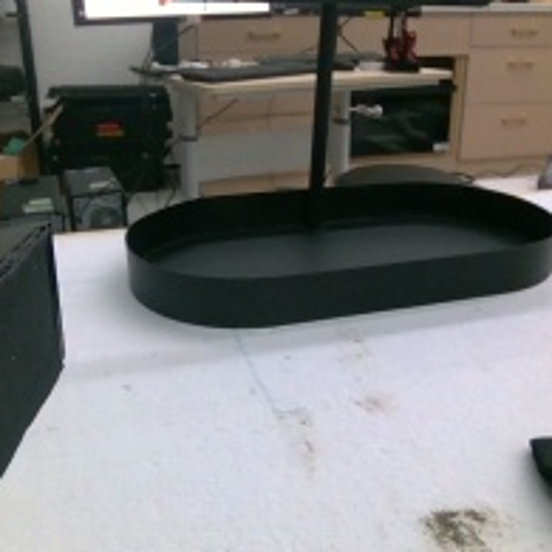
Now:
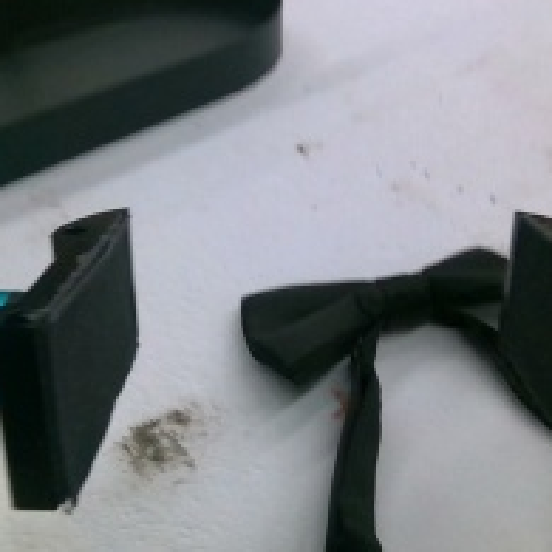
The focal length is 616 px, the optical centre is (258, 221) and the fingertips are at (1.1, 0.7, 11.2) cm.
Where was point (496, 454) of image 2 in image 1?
out of view
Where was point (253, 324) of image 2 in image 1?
[546, 456]
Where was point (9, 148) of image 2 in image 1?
[329, 290]
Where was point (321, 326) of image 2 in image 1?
out of view
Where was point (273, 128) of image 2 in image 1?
[548, 323]
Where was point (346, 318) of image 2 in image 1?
out of view
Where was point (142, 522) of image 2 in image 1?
out of view
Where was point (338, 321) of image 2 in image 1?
out of view
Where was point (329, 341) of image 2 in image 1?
out of view
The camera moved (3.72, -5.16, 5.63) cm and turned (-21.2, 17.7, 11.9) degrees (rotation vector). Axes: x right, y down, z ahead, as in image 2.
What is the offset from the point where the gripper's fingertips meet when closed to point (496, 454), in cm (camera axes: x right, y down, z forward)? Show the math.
In image 1: out of view, so can't triangulate
Depth by eye ≈ 16.8 cm
Right of the camera = (x - centre x) × depth / focal length = (496 - 258) × 16.8 / 616 = 6.5 cm
Down from the camera = (y - centre y) × depth / focal length = (454 - 221) × 16.8 / 616 = 6.4 cm
From the fingertips = (right, down, depth) - fingertips = (6.5, 6.4, 16.8) - (1.1, 0.7, 11.2) = (5.4, 5.7, 5.6) cm
Between the fingers? no
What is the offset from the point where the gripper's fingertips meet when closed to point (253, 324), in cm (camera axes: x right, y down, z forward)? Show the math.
In image 1: (546, 456)
Lens distortion: small
With the camera's turn undone = (546, 456) rotated by (21.2, -17.7, -11.9) degrees = (342, 171)
Disparity in y = 171 - 324 = -153 px
Pixels from centre = 171 - 221 = -50 px
Depth = (focal length × move down - pixels from centre × move ahead) / disparity = (616 × (-5.16) - (-50) × 5.63) / (-153) = (-3178.56 - (-281.5)) / (-153) = -2897.06 / (-153) = 18.9 cm
Right of the camera = (x - centre x) × depth / focal length = (253 - 258) × 18.9 / 616 = -0.2 cm
Down from the camera = (y - centre y) × depth / focal length = (324 - 221) × 18.9 / 616 = 3.2 cm
From the fingertips = (right, down, depth) - fingertips = (-0.2, 3.2, 18.9) - (1.1, 0.7, 11.2) = (-1.3, 2.5, 7.7) cm
Between the fingers? no
